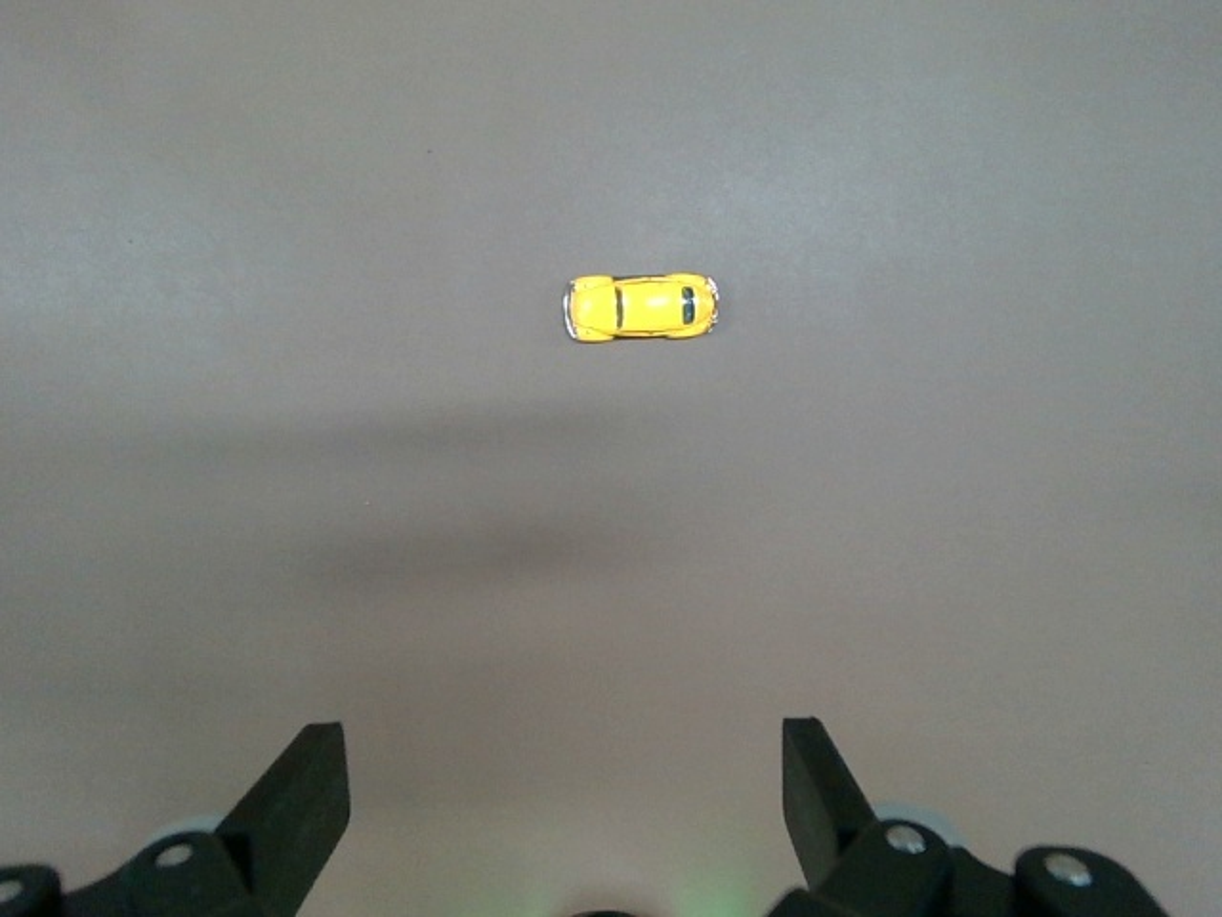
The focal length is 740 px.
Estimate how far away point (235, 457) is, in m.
0.593
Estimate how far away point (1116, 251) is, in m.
0.532
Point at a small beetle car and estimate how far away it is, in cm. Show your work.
Position in the image: (644, 306)
Edges: (564, 310), (716, 306)
Apparent size = √((716 - 564)² + (310 - 306)²) = 152 px
True size ≈ 11.0 cm
Distance from the camera = focal length × true size / apparent size = 740 × 11.0 / 152 = 53.6 cm
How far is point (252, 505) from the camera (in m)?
0.600
